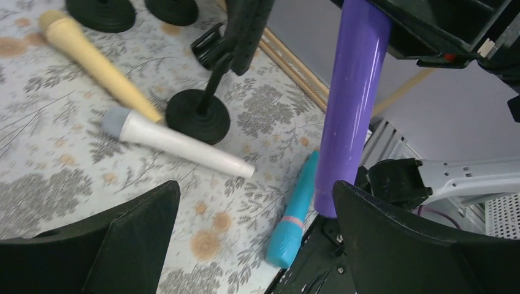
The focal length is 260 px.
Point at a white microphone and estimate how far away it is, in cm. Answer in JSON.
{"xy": [125, 125], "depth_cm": 35.9}
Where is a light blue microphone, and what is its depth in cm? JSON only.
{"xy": [287, 234], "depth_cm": 39.0}
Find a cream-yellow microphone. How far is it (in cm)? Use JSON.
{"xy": [60, 27], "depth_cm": 38.8}
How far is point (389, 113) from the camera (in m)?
0.705
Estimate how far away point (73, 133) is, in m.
0.368
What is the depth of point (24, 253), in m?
0.051
